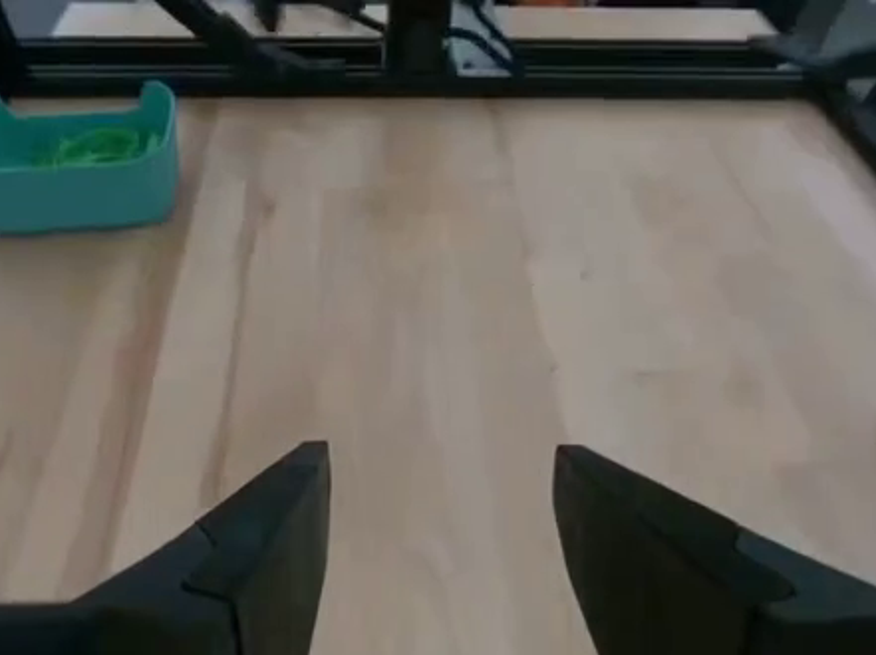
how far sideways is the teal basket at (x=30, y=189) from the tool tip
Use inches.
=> 9.3 inches to the left
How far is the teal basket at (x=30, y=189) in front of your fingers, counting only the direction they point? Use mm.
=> approx. 323 millimeters
